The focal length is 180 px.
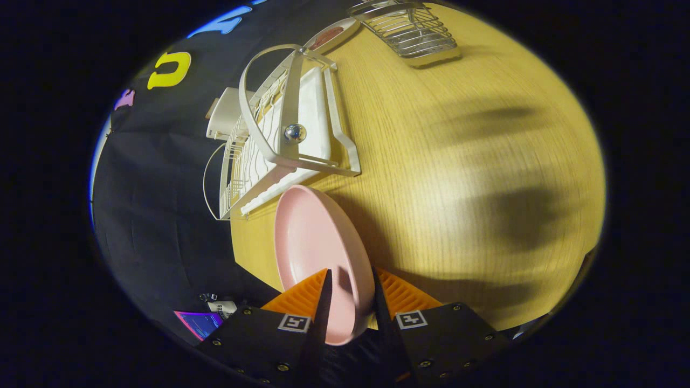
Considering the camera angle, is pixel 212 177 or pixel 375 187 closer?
pixel 375 187

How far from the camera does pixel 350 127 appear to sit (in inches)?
7.72

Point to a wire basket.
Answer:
[412, 29]

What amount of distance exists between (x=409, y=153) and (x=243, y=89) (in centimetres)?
16.0

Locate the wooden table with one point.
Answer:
(458, 161)

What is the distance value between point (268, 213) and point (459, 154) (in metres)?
0.336

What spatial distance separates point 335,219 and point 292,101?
5.23 inches

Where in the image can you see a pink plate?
(312,242)

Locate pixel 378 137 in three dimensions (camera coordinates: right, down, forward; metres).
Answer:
(0.028, -0.075, 0.170)

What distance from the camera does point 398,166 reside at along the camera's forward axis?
0.512 feet

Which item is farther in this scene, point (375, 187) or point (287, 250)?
point (287, 250)

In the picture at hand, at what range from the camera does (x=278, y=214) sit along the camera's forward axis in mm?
232

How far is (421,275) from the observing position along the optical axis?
0.450 feet

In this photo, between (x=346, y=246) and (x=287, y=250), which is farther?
(x=287, y=250)

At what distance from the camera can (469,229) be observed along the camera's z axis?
0.112 m

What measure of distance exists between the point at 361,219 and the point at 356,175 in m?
0.053

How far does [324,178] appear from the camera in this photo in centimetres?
22.5

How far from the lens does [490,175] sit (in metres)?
0.100

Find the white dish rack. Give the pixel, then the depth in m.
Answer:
[281, 140], 0.119 m

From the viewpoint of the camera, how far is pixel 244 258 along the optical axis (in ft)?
1.575

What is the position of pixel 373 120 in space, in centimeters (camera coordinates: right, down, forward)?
(2.4, -10.1, 17.3)
